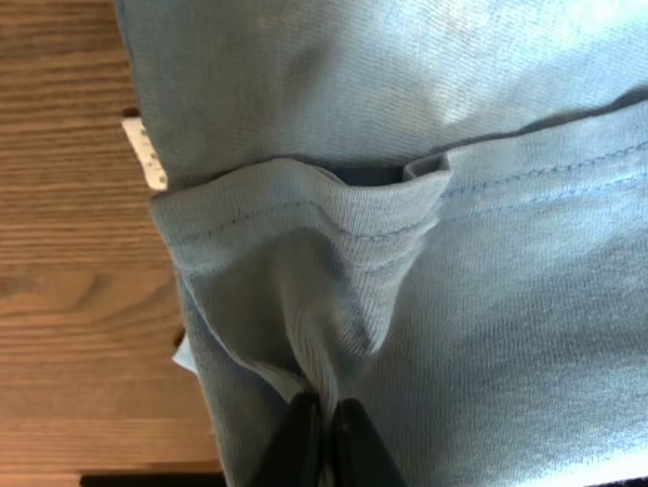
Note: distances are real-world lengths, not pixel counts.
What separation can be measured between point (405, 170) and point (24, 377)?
0.222m

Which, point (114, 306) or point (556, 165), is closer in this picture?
point (556, 165)

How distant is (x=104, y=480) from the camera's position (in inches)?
13.32

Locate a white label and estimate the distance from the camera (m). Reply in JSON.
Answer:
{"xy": [146, 156], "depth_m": 0.145}

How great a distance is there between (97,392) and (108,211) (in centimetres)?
13.3

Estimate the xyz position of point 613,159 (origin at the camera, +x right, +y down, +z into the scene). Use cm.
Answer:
(7.9, -2.3, 13.1)

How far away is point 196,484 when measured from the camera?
1.099 feet

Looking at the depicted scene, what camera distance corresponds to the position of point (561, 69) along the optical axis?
0.410ft

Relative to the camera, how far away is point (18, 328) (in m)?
0.212

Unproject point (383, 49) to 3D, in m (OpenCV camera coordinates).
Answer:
(0.015, -0.049, 0.121)

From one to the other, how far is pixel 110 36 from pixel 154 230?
0.067 metres

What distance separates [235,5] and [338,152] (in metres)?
0.046

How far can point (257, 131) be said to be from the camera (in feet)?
0.446

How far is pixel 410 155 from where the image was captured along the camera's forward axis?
13.9 centimetres

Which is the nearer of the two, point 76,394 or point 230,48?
point 230,48

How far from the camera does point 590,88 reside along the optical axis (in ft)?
0.423

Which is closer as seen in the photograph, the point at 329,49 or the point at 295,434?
the point at 295,434

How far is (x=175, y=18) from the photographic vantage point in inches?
4.76
